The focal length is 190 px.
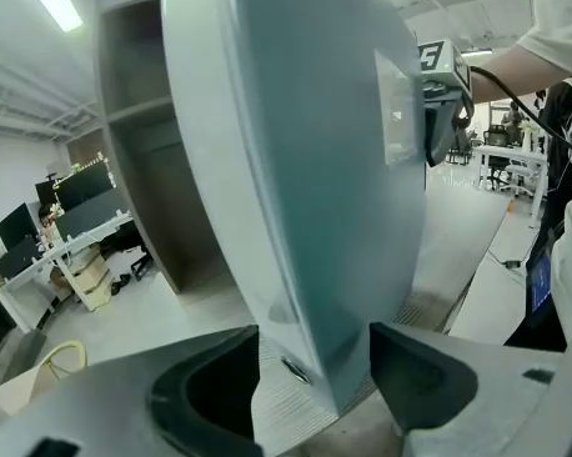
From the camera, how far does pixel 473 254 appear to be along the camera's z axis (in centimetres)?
24.8

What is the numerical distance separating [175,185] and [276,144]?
18.06 inches

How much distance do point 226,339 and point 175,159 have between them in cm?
45.2

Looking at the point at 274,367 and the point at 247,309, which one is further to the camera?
the point at 247,309

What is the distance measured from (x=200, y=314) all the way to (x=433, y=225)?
0.521m

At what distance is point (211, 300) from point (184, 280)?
0.121m

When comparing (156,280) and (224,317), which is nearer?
(224,317)

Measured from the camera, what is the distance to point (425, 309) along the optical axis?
0.648ft

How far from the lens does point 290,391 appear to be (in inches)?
6.26

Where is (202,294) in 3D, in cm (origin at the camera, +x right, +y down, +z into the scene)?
(-16.0, 12.3, 34.0)

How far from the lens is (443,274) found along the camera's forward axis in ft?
0.776

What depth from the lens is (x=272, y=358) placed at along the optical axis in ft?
0.653

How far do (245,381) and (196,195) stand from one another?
452 mm

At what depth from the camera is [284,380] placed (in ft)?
0.565

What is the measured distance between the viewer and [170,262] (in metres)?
0.375

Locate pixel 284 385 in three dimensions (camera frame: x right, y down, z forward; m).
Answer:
(-0.007, 0.167, 0.167)

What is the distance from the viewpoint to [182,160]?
1.333ft

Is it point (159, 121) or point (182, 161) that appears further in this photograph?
point (182, 161)

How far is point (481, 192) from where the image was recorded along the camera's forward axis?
0.455 metres

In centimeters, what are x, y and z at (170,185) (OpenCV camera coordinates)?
(-27.1, -10.0, 41.1)

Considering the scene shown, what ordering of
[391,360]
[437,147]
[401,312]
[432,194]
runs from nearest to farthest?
[391,360] → [437,147] → [401,312] → [432,194]

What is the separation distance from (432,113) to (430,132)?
0.040 meters

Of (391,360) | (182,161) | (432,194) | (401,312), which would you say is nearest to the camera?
(391,360)
